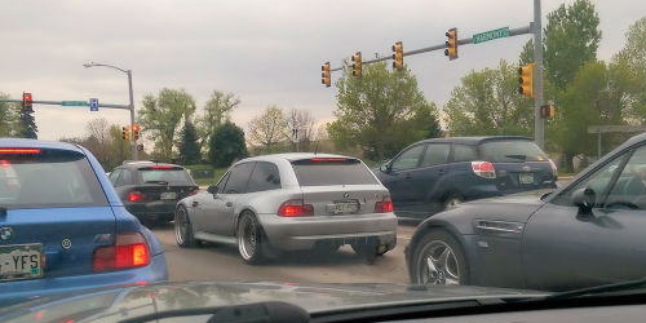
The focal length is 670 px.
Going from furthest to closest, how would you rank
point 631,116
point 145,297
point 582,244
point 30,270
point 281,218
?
point 631,116
point 281,218
point 582,244
point 30,270
point 145,297

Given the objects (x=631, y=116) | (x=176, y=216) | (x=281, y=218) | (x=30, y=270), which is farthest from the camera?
(x=631, y=116)

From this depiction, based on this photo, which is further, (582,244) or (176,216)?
(176,216)

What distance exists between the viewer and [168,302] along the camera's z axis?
88.1 inches

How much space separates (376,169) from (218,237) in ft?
19.4

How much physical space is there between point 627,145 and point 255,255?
211 inches

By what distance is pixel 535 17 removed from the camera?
22278mm

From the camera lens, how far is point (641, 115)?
22.6 metres

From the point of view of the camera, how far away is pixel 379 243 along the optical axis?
8.82 meters

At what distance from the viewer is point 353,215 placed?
341 inches

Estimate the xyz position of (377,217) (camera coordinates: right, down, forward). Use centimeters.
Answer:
(71, 73, 876)

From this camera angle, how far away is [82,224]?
147 inches

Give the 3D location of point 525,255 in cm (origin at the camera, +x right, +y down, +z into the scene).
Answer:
(142, 66, 476)

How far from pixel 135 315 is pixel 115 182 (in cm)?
1329

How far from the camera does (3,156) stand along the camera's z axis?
401 centimetres

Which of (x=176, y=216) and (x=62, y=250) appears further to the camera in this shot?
(x=176, y=216)

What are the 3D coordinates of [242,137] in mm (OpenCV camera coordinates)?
(-8349, -2428, 69217)

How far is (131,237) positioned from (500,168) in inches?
380

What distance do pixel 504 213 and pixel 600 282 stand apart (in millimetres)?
1086

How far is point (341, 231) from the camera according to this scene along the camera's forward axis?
853cm

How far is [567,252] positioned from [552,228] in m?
0.24

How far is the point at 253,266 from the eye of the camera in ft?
28.6

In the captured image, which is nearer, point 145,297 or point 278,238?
point 145,297
